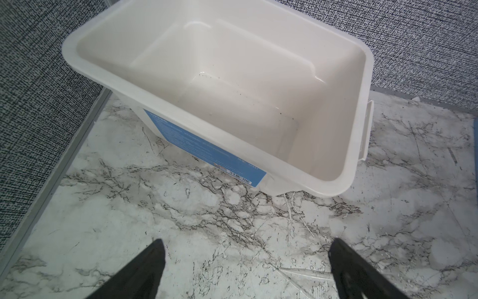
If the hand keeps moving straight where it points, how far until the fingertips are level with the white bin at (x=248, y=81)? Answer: Roughly 13 in ahead of the tips.
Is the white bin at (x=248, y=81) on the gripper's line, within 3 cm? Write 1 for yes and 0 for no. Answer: 0
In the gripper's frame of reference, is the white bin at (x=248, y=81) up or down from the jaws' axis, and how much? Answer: Shift 2 in up.
